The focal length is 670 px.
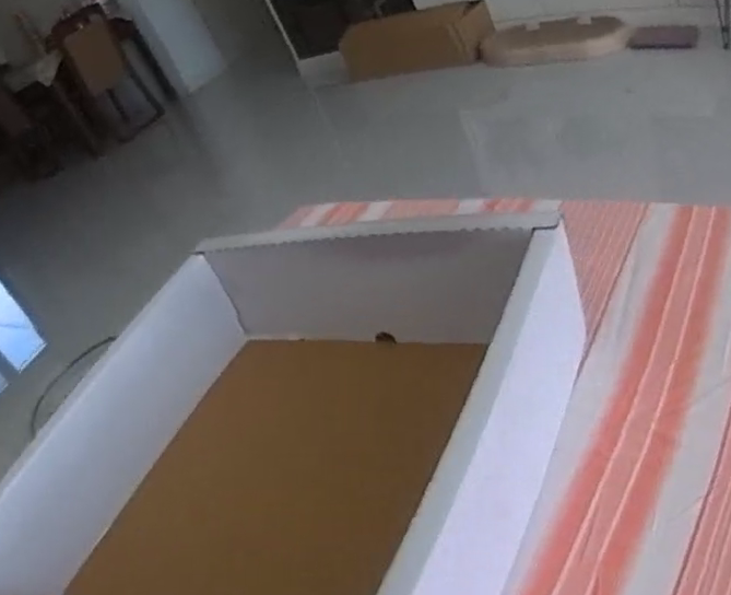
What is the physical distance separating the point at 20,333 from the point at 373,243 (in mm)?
2131

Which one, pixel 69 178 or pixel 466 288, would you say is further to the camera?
pixel 69 178

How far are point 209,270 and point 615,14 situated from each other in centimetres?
254.1

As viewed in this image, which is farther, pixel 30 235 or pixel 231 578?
pixel 30 235

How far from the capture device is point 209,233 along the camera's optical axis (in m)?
2.27

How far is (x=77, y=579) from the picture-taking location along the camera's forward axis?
0.42 m

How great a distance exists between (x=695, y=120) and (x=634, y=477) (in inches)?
70.32

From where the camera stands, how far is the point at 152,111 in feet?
13.55

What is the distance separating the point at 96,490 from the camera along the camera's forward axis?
1.513 feet

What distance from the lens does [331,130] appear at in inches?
103.89

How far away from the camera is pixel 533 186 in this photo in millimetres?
1781

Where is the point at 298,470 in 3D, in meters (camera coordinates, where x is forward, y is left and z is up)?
(0.435, 0.044, -0.114)

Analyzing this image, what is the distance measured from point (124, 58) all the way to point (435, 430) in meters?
4.07

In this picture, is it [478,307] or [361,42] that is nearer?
[478,307]

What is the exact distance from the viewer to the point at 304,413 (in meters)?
0.48

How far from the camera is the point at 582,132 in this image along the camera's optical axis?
1.94 metres

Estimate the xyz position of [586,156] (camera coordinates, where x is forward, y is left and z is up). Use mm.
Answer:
(1816, -623, 413)

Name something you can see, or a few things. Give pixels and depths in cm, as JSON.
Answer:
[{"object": "striped tablecloth", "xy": [720, 478], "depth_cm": 32.6}]
